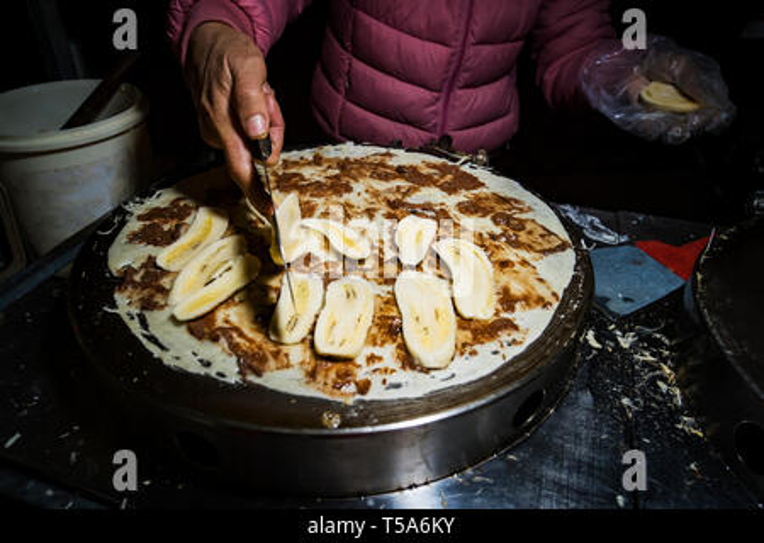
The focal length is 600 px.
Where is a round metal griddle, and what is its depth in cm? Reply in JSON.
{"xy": [294, 423], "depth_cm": 38.1}
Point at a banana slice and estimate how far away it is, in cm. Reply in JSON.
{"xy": [426, 318], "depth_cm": 45.7}
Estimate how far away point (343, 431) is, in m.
0.38
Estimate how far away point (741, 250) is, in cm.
54.9
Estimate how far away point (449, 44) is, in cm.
65.6
